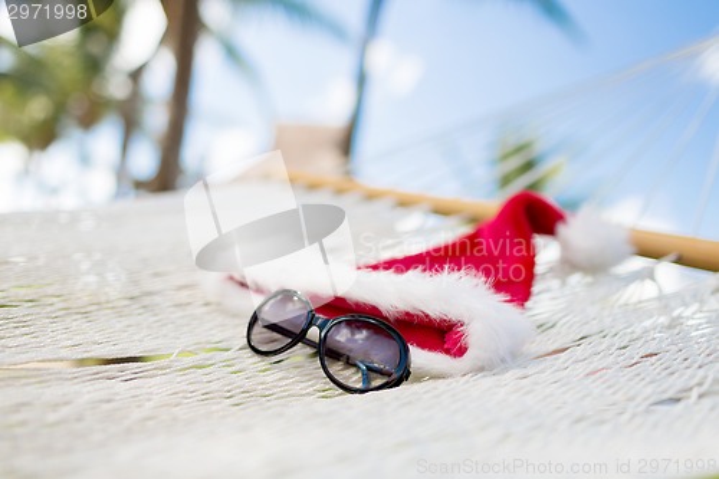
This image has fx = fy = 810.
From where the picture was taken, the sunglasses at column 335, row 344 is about 64.4 cm away.
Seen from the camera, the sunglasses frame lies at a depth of 62.9 cm.
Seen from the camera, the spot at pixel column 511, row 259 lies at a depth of 79.7 cm.
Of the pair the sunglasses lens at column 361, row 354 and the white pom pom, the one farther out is the white pom pom.
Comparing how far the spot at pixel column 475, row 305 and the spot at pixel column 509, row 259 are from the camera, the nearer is the spot at pixel column 475, row 305.
